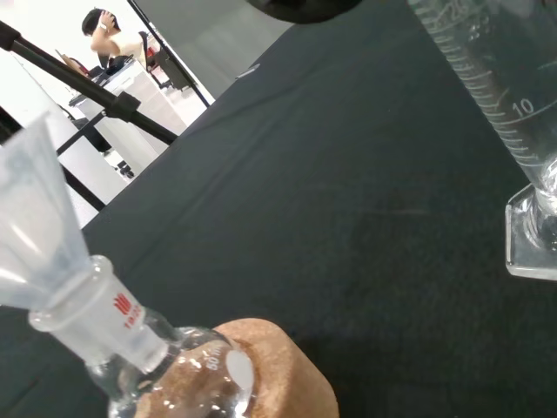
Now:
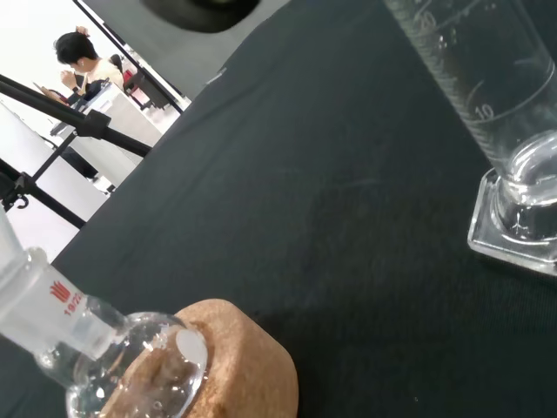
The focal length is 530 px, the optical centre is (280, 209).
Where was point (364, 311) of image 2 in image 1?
[412, 350]
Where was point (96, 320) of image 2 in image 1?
[150, 333]
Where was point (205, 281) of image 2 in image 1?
[236, 288]
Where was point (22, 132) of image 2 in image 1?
[41, 100]
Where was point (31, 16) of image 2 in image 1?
out of view
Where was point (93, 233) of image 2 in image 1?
[113, 219]
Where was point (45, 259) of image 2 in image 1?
[110, 270]
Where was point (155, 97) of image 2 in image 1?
[175, 77]
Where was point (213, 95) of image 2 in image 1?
[245, 91]
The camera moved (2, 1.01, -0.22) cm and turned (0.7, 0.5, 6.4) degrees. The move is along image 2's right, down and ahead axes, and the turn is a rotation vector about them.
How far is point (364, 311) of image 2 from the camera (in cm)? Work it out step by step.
Same point in image 1: (412, 350)
Lens distortion: small
With the camera's turn undone = (412, 350) rotated by (-0.7, -0.5, -6.4) degrees = (423, 341)
Parallax in x = 423 − 364 = 59 px
Pixels from centre = 423 − 280 = 143 px
Depth = (focal length × move right − pixels from centre × move ahead) ÷ parallax = (530 × 2 − 143 × (-0.22)) ÷ 59 = (1060 − (-31.46)) ÷ 59 = 1091.46 ÷ 59 = 18.5 cm
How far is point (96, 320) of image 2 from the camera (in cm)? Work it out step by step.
Same point in image 1: (150, 333)
Lens distortion: small
With the camera's turn undone = (150, 333) rotated by (-0.7, -0.5, -6.4) degrees = (160, 354)
Parallax in x = 160 − 96 = 64 px
Pixels from centre = 160 − 280 = -120 px
Depth = (focal length × move right − pixels from centre × move ahead) ÷ parallax = (530 × 2 − (-120) × (-0.22)) ÷ 64 = (1060 − 26.4) ÷ 64 = 1033.6 ÷ 64 = 16.1 cm
